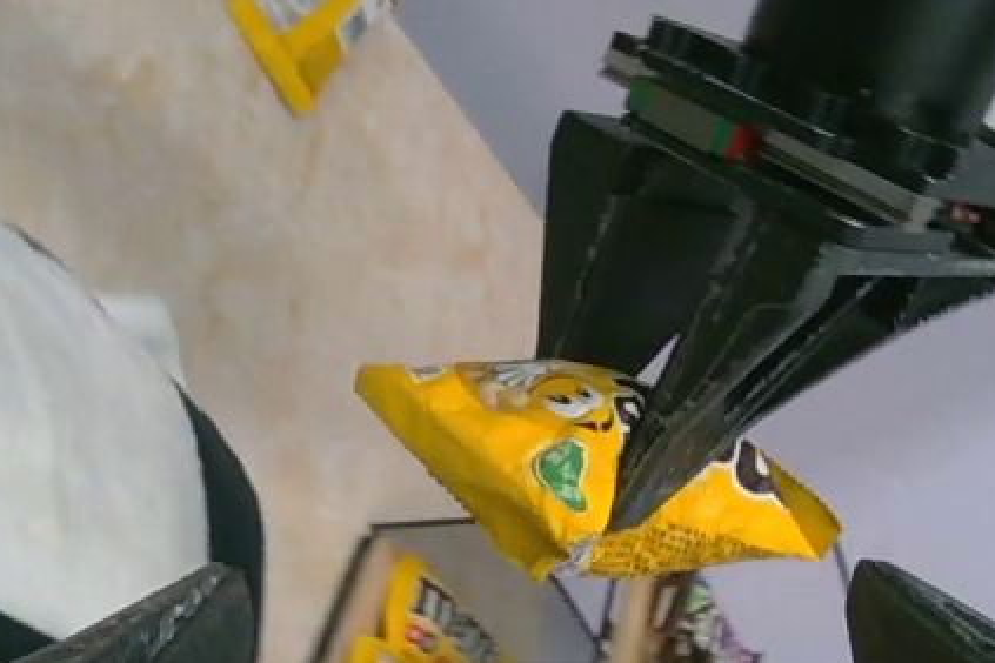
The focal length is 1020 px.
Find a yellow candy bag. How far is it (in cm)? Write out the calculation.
Position in the image: (513, 426)
Edges: (595, 368), (599, 575)
Size in pixels = √((599 − 595)² + (575 − 368)²) = 207 px
Physical size ≈ 4.6 cm
Distance from the camera = focal length × physical size ÷ size in pixels = 1020 × 4.6 ÷ 207 = 22.7 cm
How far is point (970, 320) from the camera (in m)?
0.74
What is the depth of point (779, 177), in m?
0.20
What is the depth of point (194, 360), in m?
0.47
